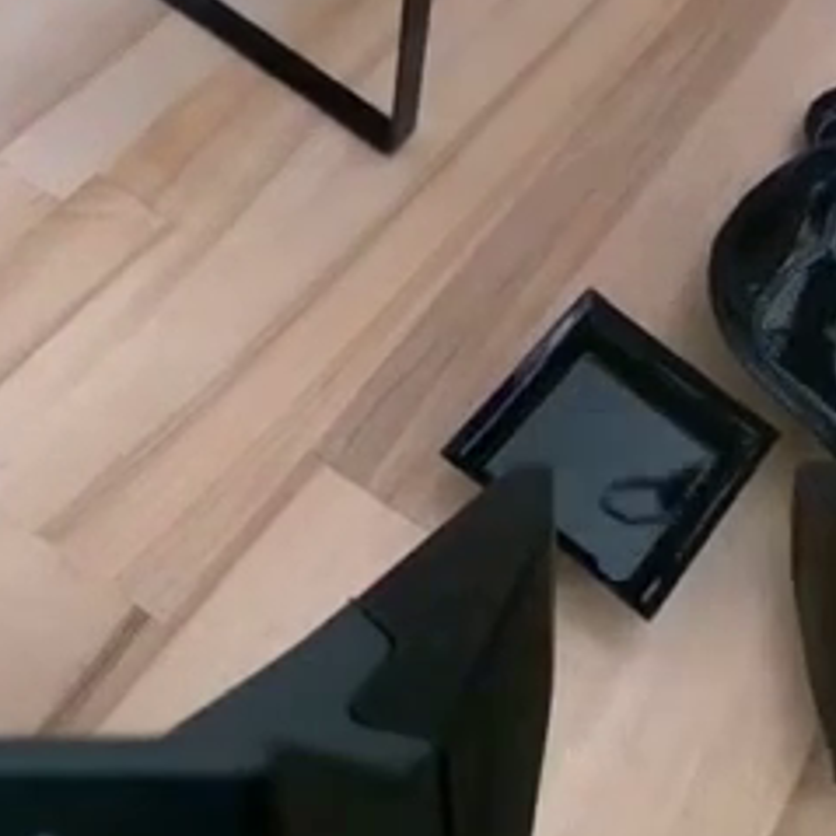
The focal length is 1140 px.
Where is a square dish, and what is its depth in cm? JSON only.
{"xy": [613, 445], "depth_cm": 28.4}
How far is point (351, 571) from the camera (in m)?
0.26
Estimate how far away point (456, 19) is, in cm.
35.1
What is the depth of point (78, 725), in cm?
23.4
